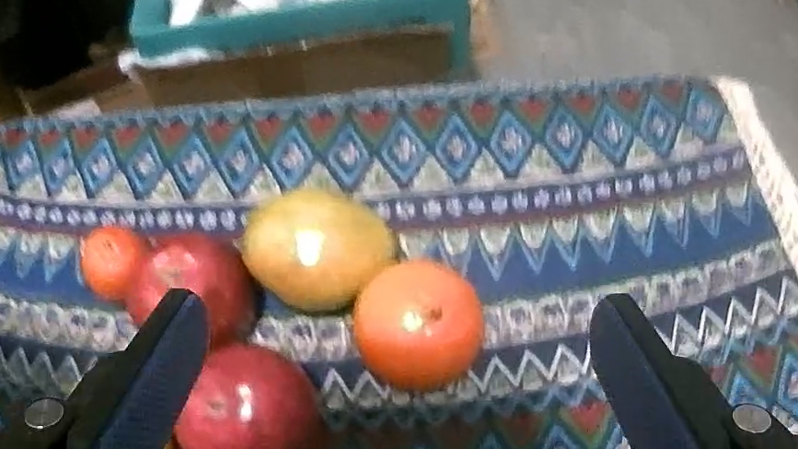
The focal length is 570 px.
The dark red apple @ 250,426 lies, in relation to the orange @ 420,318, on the left side of it in the image.
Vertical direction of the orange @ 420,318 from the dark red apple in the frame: up
